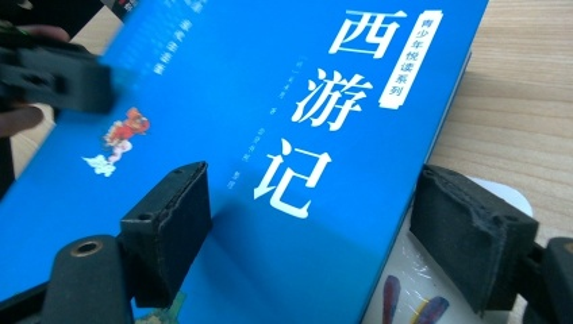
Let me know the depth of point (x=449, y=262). About 7.5 centimeters from the camera.
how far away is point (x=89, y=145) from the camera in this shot It's 14.1 centimeters away.
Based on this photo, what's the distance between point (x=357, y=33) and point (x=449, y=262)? About 8.3 centimeters apart.
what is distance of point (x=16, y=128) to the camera It's 17.3 centimeters away.
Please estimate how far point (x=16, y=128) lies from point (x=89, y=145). Straight line: 7.3 centimeters.
